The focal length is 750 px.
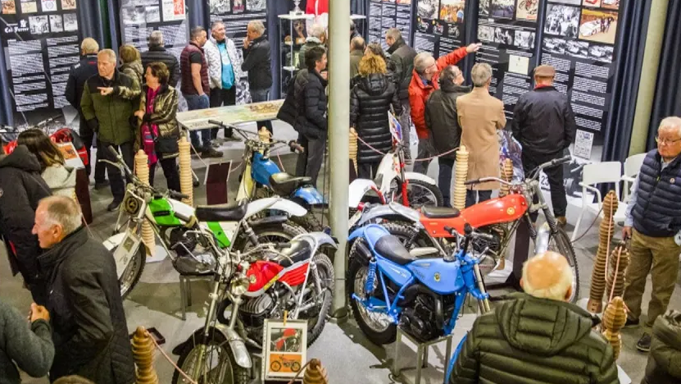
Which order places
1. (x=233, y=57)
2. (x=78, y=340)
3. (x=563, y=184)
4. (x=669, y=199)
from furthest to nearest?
(x=233, y=57), (x=563, y=184), (x=669, y=199), (x=78, y=340)

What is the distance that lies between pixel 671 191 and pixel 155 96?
439 centimetres

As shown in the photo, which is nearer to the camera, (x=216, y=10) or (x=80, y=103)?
(x=80, y=103)

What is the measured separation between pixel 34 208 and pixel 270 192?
237 cm

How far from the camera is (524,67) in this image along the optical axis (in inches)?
299

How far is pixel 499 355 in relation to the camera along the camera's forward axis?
2.67 meters

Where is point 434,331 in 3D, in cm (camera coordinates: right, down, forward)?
(54, 80, 432)

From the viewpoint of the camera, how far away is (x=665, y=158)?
466cm

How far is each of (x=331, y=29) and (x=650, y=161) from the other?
2177mm

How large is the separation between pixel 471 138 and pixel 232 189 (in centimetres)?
267

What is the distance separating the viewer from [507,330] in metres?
2.65

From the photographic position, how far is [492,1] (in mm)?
7851

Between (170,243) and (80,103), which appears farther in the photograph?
(80,103)

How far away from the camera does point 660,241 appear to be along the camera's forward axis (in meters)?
4.85

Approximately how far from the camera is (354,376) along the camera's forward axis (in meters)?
4.64

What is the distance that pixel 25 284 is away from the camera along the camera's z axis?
481 cm

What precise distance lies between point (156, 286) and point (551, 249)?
3.03 metres

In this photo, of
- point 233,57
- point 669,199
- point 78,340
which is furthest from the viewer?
point 233,57

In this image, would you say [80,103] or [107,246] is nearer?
[107,246]

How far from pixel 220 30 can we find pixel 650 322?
5.74m

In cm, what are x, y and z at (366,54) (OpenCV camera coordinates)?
(23, -120, 655)

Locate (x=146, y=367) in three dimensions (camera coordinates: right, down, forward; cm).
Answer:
(-92, 83, 352)

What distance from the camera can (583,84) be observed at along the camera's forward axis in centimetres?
704
